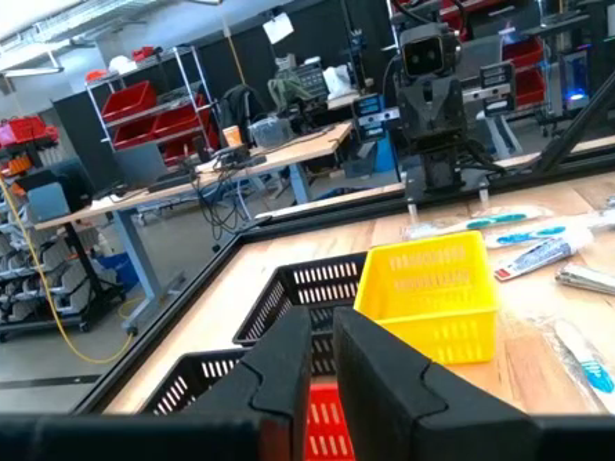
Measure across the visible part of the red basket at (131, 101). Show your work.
Actual size: about 59.2 cm
Edges: (103, 109), (154, 92)
Size in pixels = sqrt((154 - 103)^2 + (109 - 92)^2) = 54 px
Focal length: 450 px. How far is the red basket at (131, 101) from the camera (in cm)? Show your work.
Depth = focal length * actual size / size in pixels = 450 * 59.2 / 54 = 493.3 cm
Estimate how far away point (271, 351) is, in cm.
8.0
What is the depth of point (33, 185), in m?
2.617
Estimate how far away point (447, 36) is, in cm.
50.3
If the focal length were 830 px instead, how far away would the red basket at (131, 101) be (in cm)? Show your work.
Depth = focal length * actual size / size in pixels = 830 * 59.2 / 54 = 909.9 cm
